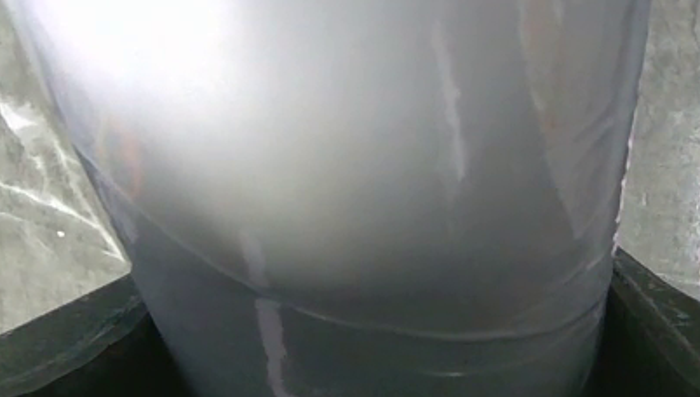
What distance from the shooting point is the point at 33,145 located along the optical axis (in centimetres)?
30.6

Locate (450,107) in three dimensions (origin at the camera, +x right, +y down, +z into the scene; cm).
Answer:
(0.8, -0.7, 6.1)

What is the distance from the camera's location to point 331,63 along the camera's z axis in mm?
58

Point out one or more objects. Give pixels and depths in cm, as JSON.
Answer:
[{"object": "tube", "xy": [368, 77], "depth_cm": 5.9}]

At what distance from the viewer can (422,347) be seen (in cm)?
7.8

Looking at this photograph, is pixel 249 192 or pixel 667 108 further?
pixel 667 108

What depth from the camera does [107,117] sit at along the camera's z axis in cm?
6.7

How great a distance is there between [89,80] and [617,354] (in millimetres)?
78

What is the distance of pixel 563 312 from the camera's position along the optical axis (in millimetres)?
84

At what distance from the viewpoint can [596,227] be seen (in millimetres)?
80

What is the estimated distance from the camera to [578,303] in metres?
0.09

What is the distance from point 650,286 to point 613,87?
0.05 metres

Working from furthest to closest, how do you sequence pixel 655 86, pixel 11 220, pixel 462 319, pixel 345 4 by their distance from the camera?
pixel 11 220 → pixel 655 86 → pixel 462 319 → pixel 345 4

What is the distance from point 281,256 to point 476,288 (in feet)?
0.06

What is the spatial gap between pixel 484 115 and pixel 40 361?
55 mm

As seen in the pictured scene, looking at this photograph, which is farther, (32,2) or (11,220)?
(11,220)

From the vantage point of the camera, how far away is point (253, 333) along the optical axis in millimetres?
80

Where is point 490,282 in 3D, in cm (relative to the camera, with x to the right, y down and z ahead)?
(1.4, 0.8, 7.4)
